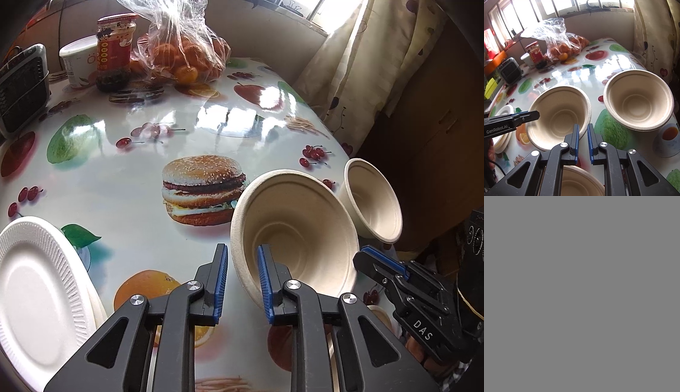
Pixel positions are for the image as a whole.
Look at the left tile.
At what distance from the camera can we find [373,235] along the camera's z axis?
179mm

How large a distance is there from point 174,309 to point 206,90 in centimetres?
32.7

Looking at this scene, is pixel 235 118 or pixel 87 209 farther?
pixel 235 118

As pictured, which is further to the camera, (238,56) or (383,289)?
(238,56)

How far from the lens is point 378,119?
679mm

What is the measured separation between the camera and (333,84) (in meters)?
0.446

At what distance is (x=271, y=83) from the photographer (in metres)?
0.365

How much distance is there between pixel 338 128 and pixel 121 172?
0.529 meters

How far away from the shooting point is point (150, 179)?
169 millimetres

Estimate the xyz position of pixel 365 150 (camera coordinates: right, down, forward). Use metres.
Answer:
(0.646, -0.273, 0.781)

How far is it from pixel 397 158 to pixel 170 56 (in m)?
0.963

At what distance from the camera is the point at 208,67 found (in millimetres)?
257

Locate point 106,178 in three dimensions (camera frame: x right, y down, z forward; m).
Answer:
(-0.135, -0.024, 0.151)

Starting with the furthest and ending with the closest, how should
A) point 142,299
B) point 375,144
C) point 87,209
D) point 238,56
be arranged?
point 375,144 > point 238,56 > point 87,209 > point 142,299

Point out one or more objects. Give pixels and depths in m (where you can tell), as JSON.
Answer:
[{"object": "small heater", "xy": [21, 87]}, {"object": "white tub", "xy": [79, 60]}, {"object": "curtain", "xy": [357, 75], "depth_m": 0.335}, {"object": "red jar", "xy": [116, 51]}]

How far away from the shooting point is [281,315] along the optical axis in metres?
0.065

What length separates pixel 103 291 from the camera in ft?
0.351

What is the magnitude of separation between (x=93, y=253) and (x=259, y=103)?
337 millimetres
